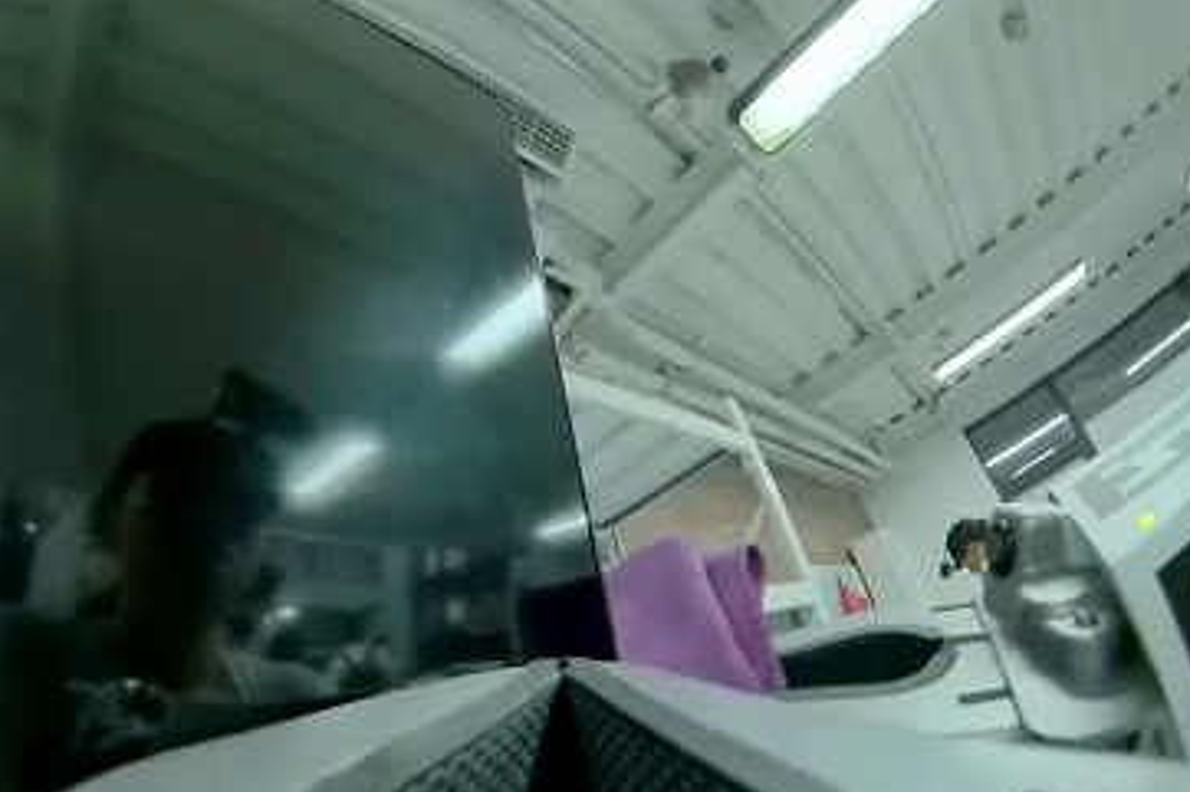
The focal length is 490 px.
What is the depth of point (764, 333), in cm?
266.7
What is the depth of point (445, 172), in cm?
23.1
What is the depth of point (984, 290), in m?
2.401
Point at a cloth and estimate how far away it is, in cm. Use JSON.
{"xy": [688, 606], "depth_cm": 13.7}
